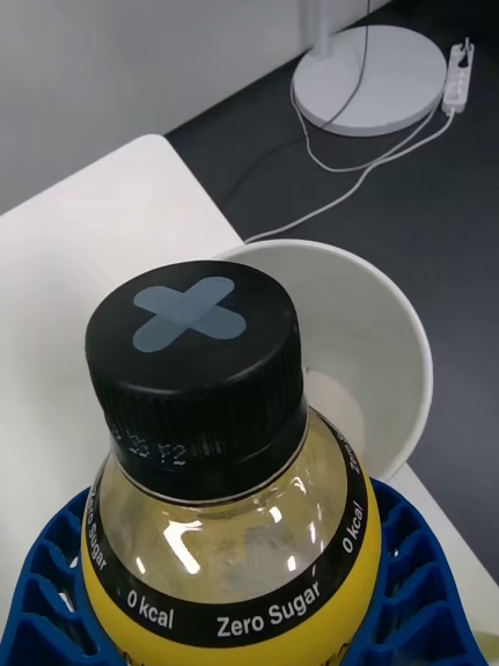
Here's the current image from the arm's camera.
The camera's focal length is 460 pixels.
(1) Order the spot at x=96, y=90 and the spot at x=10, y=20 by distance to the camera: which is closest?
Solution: the spot at x=10, y=20
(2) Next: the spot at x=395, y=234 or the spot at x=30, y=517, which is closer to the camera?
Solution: the spot at x=30, y=517
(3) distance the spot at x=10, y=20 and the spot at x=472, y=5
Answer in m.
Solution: ~1.81 metres
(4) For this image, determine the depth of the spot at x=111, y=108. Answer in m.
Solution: ~1.64 metres
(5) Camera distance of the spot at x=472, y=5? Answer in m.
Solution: ~1.91 metres
